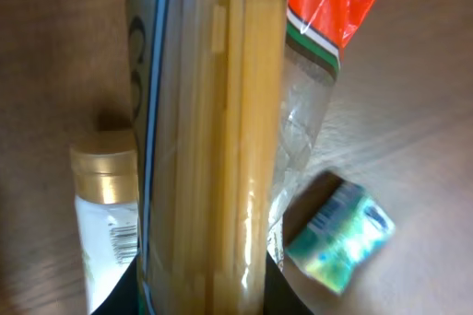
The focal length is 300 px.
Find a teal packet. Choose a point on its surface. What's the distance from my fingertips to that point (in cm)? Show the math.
Where the fingertips would meet: pixel (202, 255), depth ≈ 9.5 cm
Teal packet: pixel (349, 228), depth ≈ 21.6 cm
Forward = object depth - fingertip depth = 21.6 - 9.5 = 12.1 cm
Right of the fingertips ≈ 10.6 cm
Down from the fingertips ≈ 2.4 cm
Distance = sqrt(forward^2 + right^2 + down^2) = sqrt(12.1^2 + 10.6^2 + 2.4^2) = 16.3 cm
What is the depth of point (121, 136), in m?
0.169
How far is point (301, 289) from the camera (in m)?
0.265
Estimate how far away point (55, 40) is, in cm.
16.1
